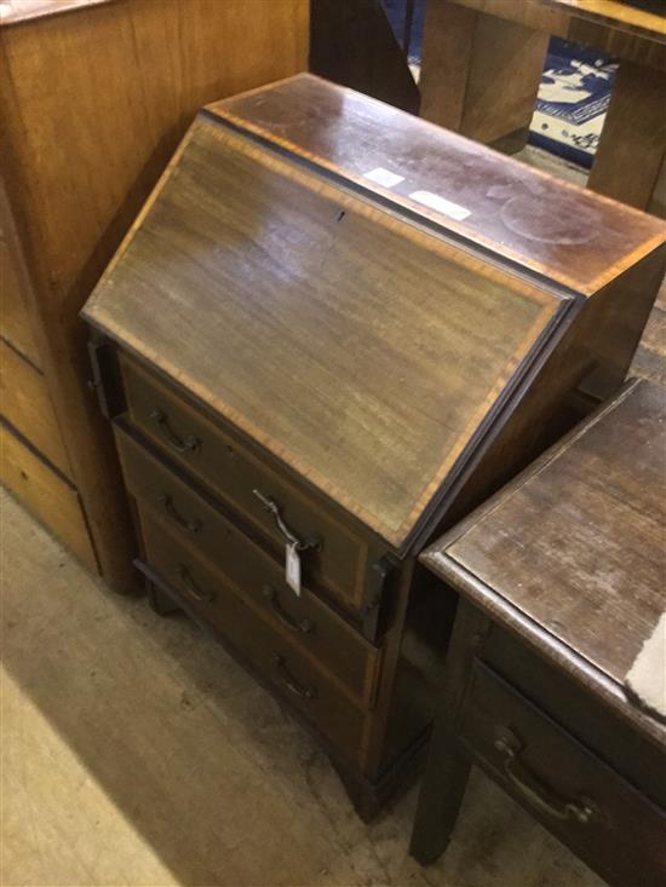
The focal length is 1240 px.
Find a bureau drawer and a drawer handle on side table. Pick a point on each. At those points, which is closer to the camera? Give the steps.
Bureau drawer: pixel (250, 571), depth ≈ 169.7 cm
Drawer handle on side table: pixel (538, 788), depth ≈ 140.9 cm
Compare the depths: 140.9 < 169.7
Closer to the camera: drawer handle on side table
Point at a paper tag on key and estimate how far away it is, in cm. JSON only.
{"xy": [292, 568], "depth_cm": 153.6}
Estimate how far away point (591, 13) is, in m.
2.26
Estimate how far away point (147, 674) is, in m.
2.04
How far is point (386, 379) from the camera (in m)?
1.40
